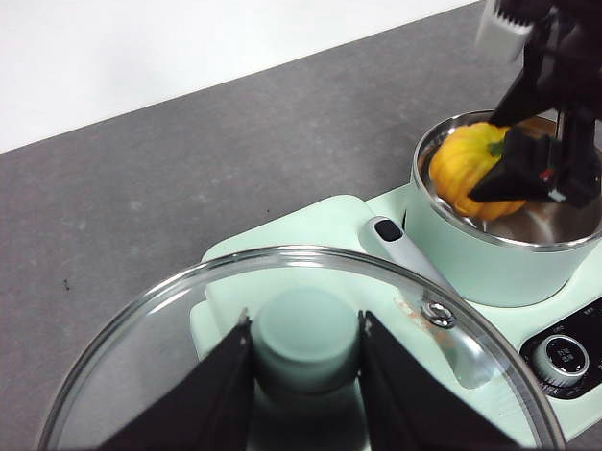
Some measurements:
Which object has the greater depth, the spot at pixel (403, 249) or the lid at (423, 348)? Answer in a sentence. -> Comparing the spot at pixel (403, 249) with the lid at (423, 348), the object at greater depth is the spot at pixel (403, 249).
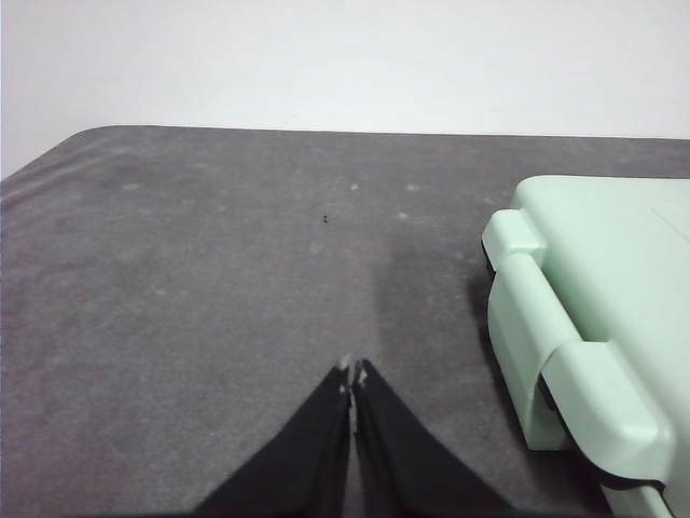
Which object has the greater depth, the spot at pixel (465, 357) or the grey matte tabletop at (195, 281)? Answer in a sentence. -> Comparing the spot at pixel (465, 357) with the grey matte tabletop at (195, 281), the object at greater depth is the grey matte tabletop at (195, 281).
